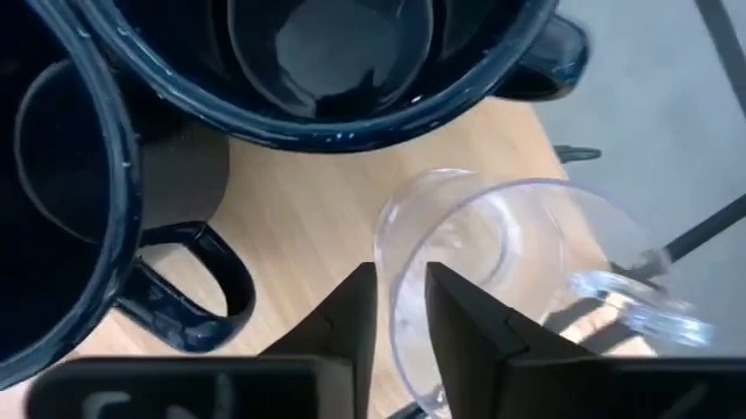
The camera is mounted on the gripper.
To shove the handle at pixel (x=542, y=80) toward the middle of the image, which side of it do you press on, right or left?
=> right
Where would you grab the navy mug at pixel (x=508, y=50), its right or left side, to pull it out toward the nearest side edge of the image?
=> right
